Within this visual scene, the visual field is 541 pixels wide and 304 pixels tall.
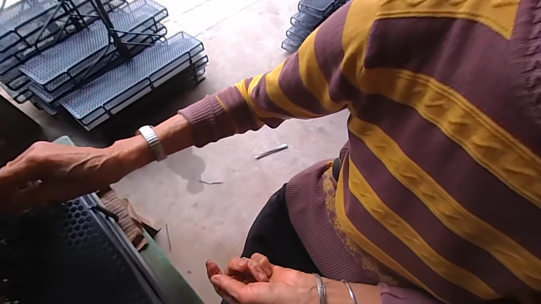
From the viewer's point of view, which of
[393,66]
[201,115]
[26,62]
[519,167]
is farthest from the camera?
[26,62]

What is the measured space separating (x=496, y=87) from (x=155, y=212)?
1.102 metres

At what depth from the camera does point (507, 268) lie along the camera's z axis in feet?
0.658

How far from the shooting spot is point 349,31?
0.691ft

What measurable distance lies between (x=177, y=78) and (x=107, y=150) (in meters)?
1.080

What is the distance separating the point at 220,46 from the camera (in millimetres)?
1618

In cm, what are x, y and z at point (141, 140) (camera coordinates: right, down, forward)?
(-17.8, -1.6, 34.5)

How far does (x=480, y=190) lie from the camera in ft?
0.595

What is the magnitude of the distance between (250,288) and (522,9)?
355mm

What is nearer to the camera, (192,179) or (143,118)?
(192,179)

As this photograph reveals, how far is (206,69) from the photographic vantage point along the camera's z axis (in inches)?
56.86

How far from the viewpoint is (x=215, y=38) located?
64.94 inches

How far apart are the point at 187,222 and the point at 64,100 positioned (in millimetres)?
681

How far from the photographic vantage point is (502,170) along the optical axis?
6.40 inches

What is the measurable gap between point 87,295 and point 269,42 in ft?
5.333

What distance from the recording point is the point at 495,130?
156 millimetres

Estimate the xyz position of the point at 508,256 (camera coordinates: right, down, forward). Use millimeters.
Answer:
(185, 81, 194)

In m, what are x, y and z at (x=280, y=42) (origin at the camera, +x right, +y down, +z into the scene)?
(0.066, -0.733, 1.681)

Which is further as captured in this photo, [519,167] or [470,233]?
[470,233]

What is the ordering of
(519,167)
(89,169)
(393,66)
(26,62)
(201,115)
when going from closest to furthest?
(519,167), (393,66), (89,169), (201,115), (26,62)

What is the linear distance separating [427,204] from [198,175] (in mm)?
1025

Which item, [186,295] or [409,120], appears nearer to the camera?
[409,120]

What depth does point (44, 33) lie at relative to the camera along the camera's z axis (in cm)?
104.9
